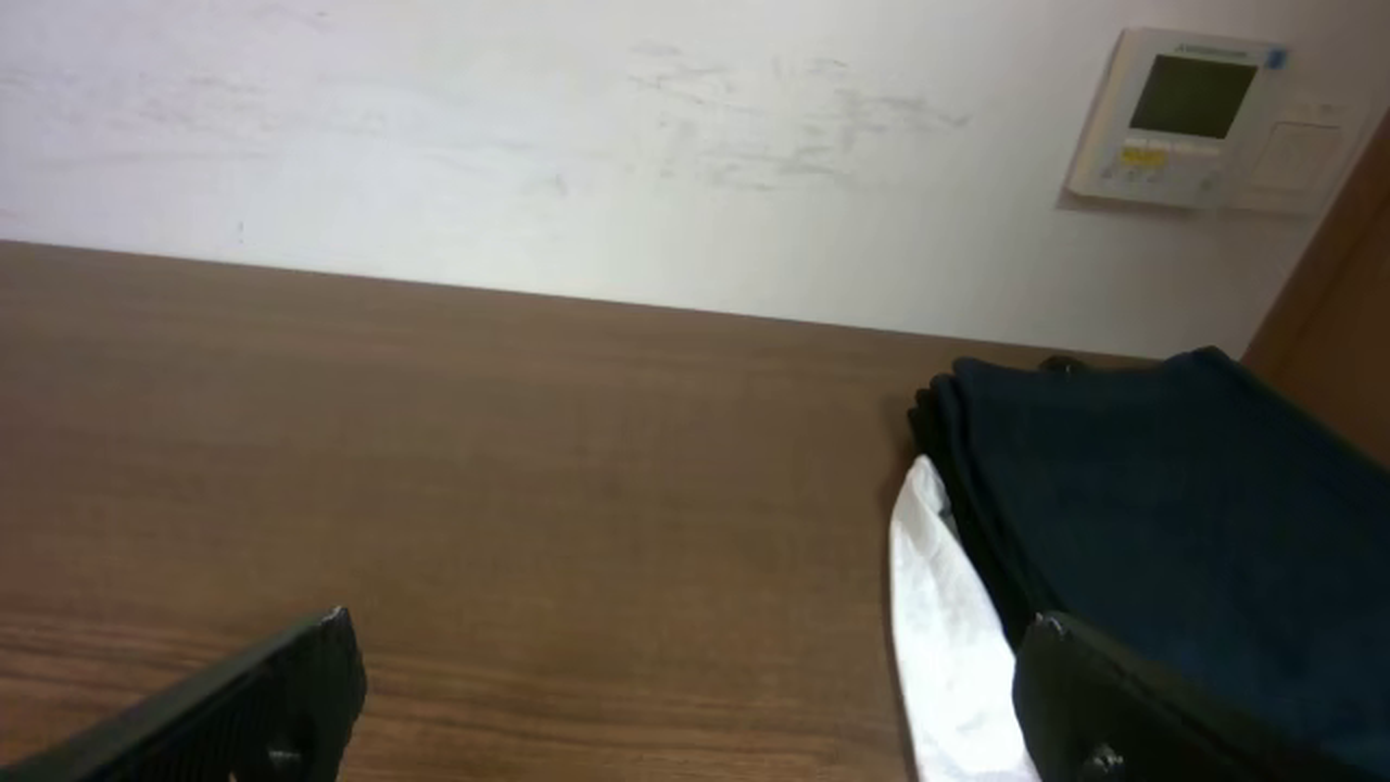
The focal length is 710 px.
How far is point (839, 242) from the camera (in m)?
0.602
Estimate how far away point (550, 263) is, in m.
0.610
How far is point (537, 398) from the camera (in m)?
0.471
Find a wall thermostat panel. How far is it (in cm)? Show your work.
Position in the image: (1193, 120)
Endpoints: (1095, 108), (1268, 130)
Apparent span = √((1268 − 1095)² + (130 − 108)²) = 174 px
Actual span ≈ 14.2 cm
Distance = focal length × actual span / apparent span = 710 × 14.2 / 174 = 57.9 cm
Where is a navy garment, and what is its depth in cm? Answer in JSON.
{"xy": [1176, 500], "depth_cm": 39.4}
